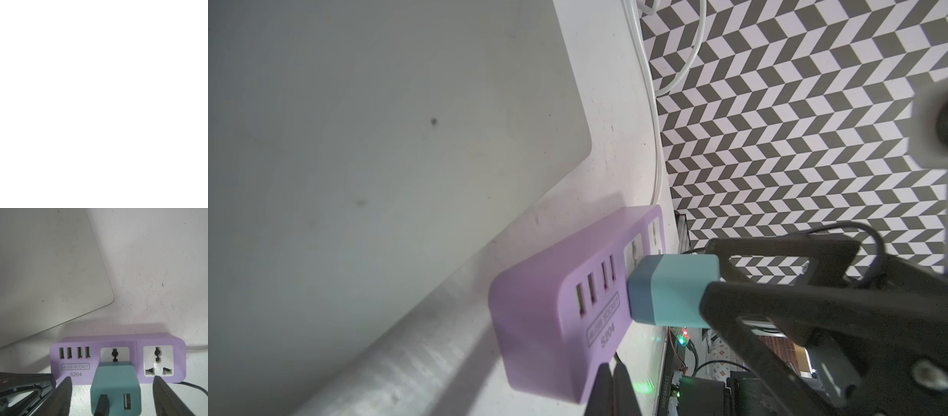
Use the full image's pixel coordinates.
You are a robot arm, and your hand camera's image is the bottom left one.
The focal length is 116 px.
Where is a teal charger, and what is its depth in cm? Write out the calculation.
Location: (115, 383)
Edges: (90, 387), (140, 387)
Size in the image = 140 - 90 = 50 px
Real size ≈ 3.9 cm
Distance from the camera = focal length * real size / size in the image = 116 * 3.9 / 50 = 9.0 cm
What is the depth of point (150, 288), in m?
0.158
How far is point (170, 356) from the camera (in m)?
0.129
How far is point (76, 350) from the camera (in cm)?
13.0
